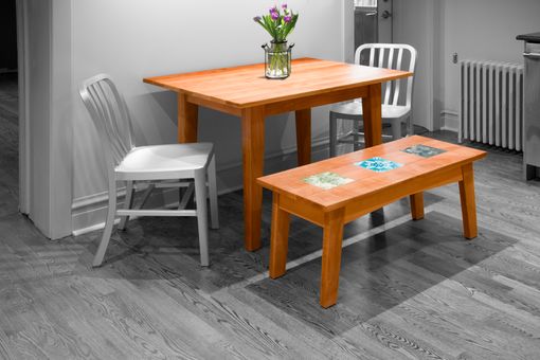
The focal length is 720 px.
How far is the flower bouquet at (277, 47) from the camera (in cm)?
375.4
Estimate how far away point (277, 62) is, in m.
3.793
